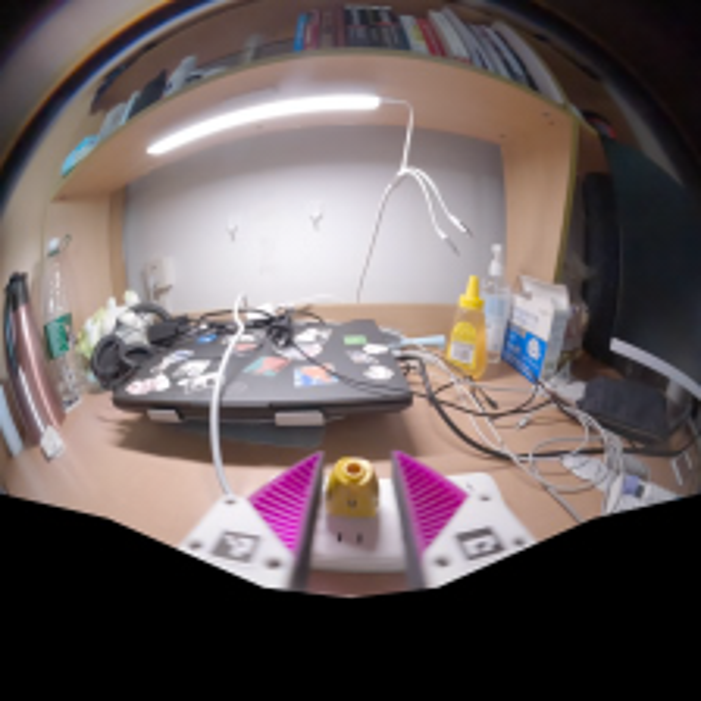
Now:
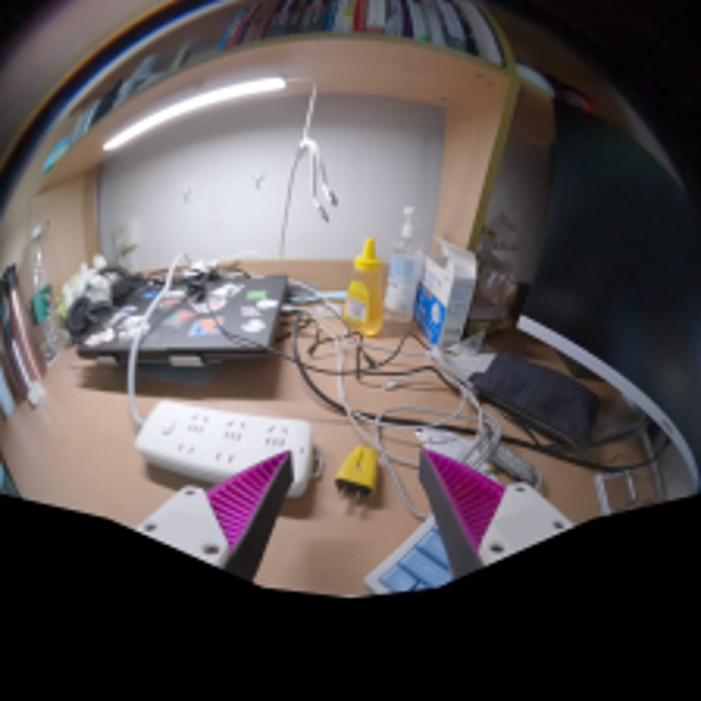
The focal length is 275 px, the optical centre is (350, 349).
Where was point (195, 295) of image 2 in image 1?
[281, 339]
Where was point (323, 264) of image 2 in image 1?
[406, 308]
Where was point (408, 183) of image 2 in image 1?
[466, 223]
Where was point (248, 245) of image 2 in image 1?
[307, 291]
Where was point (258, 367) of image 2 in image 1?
[377, 422]
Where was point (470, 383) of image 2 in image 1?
[582, 409]
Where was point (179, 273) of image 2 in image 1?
[243, 316]
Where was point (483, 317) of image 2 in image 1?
[566, 349]
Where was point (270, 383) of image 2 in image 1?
[402, 438]
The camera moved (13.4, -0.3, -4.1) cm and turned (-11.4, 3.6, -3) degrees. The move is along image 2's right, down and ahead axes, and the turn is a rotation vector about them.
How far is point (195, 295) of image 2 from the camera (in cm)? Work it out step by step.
Match in image 1: (281, 339)
Lens distortion: too large to triangulate
Estimated depth ≈ 37.9 cm
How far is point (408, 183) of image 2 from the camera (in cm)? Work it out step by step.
Match in image 1: (466, 223)
Lens distortion: too large to triangulate
Estimated depth ≈ 58.6 cm
